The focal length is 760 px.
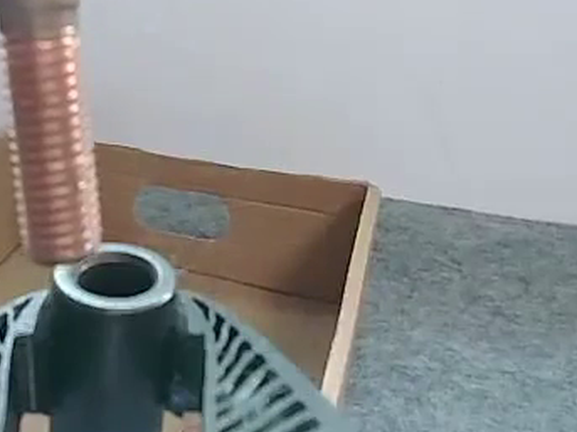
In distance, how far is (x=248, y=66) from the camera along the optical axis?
43.3 cm

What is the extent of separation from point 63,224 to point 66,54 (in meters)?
0.021

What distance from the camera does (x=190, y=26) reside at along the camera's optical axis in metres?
0.426

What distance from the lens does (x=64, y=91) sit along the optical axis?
0.088 meters

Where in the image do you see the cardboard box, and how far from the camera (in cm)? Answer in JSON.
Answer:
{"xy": [296, 234], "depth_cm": 35.2}

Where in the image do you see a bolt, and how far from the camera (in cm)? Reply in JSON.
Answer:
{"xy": [52, 158], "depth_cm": 8.9}

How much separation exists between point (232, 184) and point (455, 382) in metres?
0.126

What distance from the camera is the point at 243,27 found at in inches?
16.61

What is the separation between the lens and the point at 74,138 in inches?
3.52

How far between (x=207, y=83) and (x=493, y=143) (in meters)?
0.161

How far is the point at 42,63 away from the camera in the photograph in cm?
8.6

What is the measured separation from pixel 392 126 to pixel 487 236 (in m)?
0.080

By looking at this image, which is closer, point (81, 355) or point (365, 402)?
point (81, 355)

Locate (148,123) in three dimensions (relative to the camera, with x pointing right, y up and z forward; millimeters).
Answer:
(-85, 57, 460)

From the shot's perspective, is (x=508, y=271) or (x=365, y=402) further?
(x=508, y=271)

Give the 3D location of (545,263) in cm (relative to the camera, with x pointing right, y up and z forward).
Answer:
(13.2, -2.4, 42.7)

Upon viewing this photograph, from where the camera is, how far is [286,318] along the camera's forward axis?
13.95 inches

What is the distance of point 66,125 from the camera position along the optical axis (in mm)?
89

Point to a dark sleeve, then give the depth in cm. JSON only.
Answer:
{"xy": [103, 394], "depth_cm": 11.0}

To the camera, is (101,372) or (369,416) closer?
(101,372)
